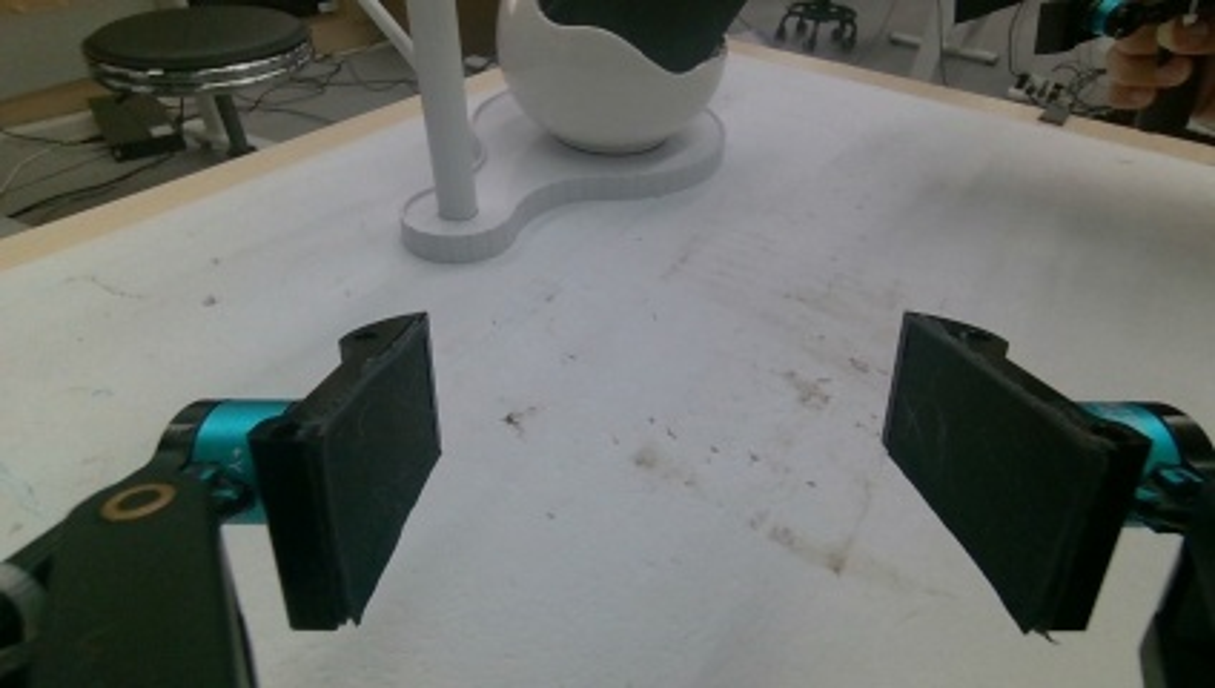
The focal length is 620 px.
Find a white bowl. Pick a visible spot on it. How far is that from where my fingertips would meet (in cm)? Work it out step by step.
Where the fingertips would meet: at (660, 385), depth ~ 11.4 cm
White bowl: at (597, 93), depth ~ 33.3 cm
Forward = object depth - fingertip depth = 33.3 - 11.4 = 21.9 cm
Right of the fingertips ~ -1.5 cm
Down from the fingertips ~ -14.2 cm
Straight-line distance = sqrt(forward**2 + right**2 + down**2) = sqrt(21.9**2 + (-1.5)**2 + (-14.2)**2) = 26.1 cm
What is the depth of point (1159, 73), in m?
0.33
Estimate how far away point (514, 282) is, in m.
0.30
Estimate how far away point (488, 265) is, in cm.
30.9
